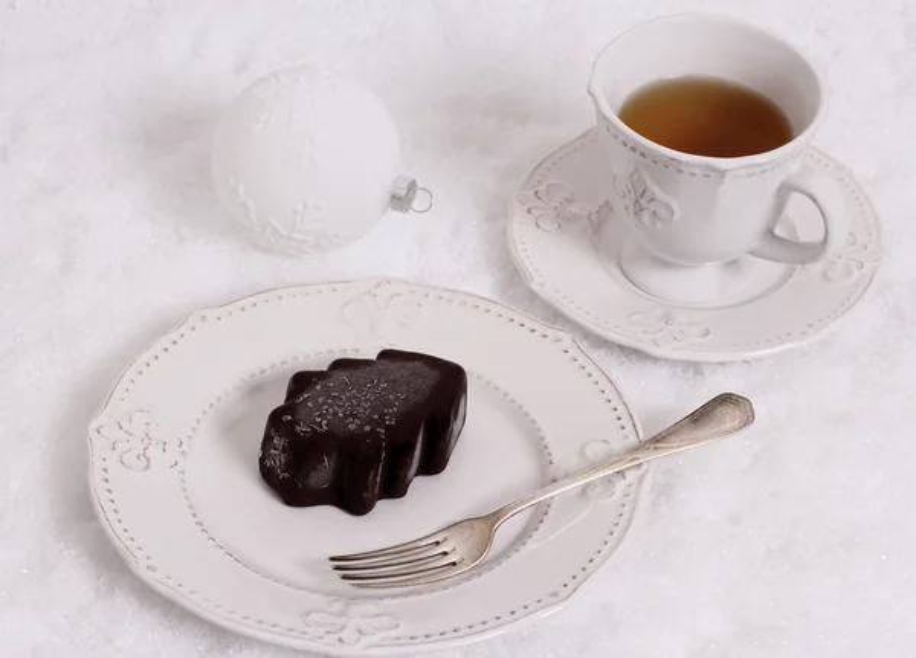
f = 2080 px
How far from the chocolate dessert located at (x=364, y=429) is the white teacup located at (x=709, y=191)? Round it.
Approximately 7 inches.
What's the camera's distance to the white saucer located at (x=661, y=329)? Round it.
It's roughly 33 inches from the lens.
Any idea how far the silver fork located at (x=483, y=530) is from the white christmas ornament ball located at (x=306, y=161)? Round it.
The distance is about 7 inches.
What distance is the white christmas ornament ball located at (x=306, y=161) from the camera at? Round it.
It's about 33 inches away.
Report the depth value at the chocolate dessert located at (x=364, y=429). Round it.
Depth: 30 inches.
